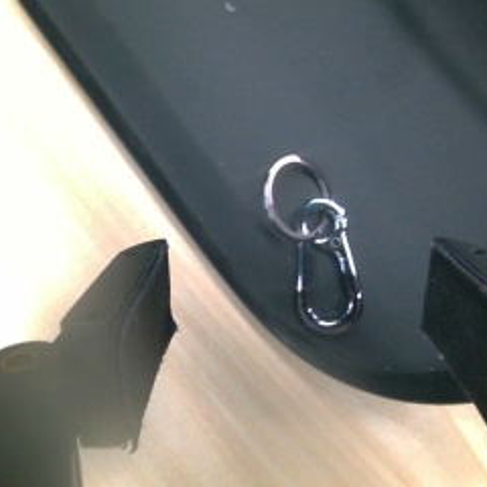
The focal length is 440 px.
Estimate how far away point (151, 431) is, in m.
0.163
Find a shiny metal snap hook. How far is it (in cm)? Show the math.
Pixel: (329, 242)
Endpoints: (329, 199), (329, 333)
Span in pixels = 333 - 199 = 134 px
Actual span: about 4.9 cm
Depth = focal length * actual span / span in pixels = 440 * 4.9 / 134 = 16.1 cm
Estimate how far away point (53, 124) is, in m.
0.166
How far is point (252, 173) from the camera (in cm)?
16.3
